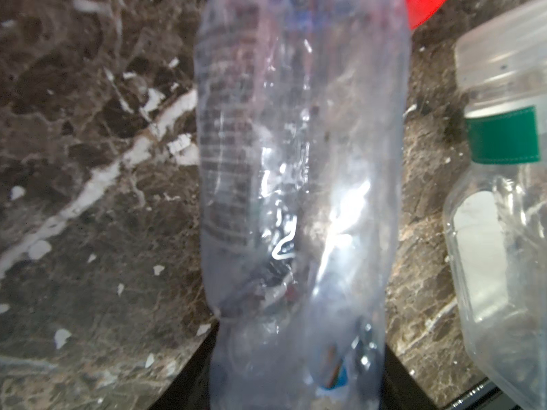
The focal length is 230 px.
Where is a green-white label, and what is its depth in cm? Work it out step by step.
Location: (503, 137)
Opposite edges: (500, 114), (507, 164)
Apparent span = √((507 - 500)² + (164 - 114)²) = 50 px
True span ≈ 1.7 cm
Distance from the camera = focal length × true span / apparent span = 230 × 1.7 / 50 = 7.8 cm
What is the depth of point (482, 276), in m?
0.137
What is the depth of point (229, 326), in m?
0.077
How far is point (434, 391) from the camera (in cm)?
14.9
